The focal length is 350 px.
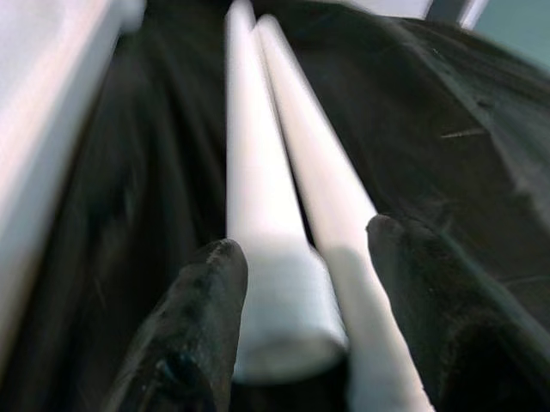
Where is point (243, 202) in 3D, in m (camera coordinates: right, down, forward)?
(-0.013, 0.001, 0.142)

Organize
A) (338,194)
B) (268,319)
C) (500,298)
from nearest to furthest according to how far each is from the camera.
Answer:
(500,298) < (268,319) < (338,194)

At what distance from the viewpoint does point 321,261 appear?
12.8cm

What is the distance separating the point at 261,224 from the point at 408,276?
6.6 cm

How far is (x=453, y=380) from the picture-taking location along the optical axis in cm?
6.1

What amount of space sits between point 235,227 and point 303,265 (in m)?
0.031

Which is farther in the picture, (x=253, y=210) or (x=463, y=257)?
(x=253, y=210)

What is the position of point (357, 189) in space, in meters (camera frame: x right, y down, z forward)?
(0.036, -0.005, 0.153)

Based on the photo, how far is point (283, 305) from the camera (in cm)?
10.6

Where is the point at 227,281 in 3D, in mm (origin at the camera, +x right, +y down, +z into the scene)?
(-11, 19, 80)

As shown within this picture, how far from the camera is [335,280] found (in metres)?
0.122

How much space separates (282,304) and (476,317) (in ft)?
0.195

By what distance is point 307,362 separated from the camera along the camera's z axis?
0.348 feet

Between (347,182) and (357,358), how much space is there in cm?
7.7

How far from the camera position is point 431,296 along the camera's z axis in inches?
2.56

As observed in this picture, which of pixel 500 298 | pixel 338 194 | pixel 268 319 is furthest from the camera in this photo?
pixel 338 194

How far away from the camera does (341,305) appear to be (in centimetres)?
11.6

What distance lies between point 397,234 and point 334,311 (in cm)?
3.9

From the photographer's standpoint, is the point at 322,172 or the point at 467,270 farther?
the point at 322,172

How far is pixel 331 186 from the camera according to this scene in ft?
0.505

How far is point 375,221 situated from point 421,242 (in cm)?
2.6

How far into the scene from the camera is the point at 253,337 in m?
0.100
